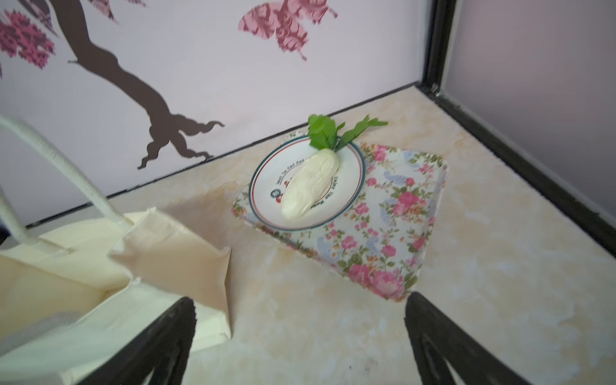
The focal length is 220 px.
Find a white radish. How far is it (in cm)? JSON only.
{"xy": [309, 185], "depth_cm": 31.5}
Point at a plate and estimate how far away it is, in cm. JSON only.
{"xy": [274, 173], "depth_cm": 40.7}
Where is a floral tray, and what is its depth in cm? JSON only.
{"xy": [373, 243], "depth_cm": 28.5}
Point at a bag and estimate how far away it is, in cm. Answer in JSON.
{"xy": [61, 274], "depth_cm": 28.8}
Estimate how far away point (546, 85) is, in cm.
29.6
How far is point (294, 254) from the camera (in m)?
0.31
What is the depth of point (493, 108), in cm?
38.5
